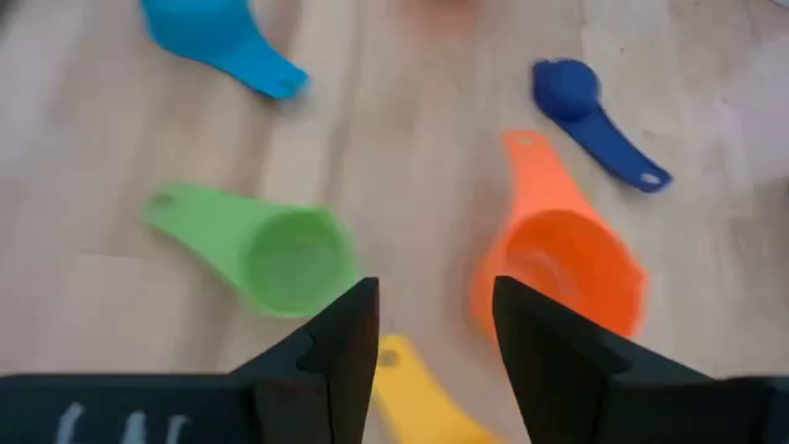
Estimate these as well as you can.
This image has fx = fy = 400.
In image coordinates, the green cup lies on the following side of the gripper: left.
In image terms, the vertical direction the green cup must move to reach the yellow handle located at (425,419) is down.
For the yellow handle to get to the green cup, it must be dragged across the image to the left.
